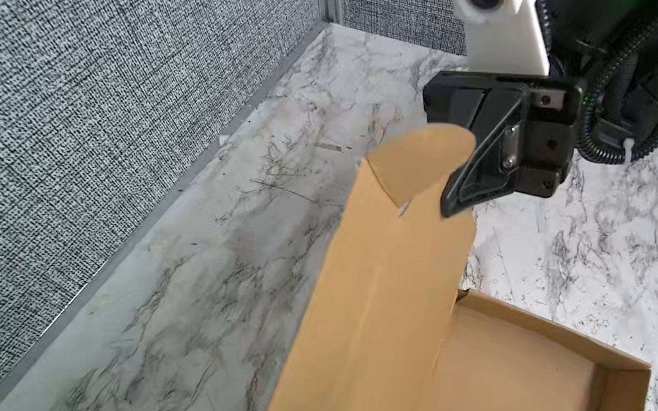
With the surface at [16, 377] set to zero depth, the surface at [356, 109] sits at 21 centimetres.
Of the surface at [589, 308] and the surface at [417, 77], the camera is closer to the surface at [589, 308].
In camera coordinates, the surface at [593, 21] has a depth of 24 centimetres.
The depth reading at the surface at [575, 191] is 48 centimetres.
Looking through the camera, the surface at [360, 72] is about 66 centimetres away.
